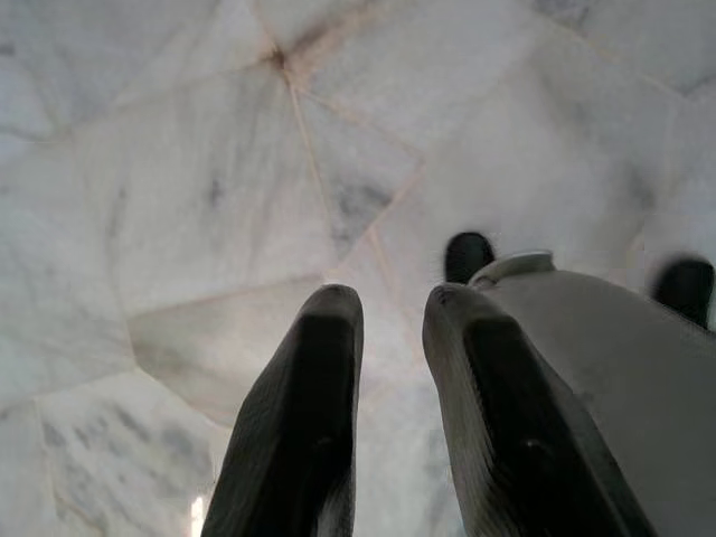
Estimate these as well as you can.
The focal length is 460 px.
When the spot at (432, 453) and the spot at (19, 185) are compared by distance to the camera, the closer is the spot at (432, 453).
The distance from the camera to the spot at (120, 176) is 0.741 meters.
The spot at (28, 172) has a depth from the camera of 0.792 meters.
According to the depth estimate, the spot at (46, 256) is 0.795 meters from the camera.
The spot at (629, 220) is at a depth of 0.608 meters.
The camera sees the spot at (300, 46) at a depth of 0.660 meters.
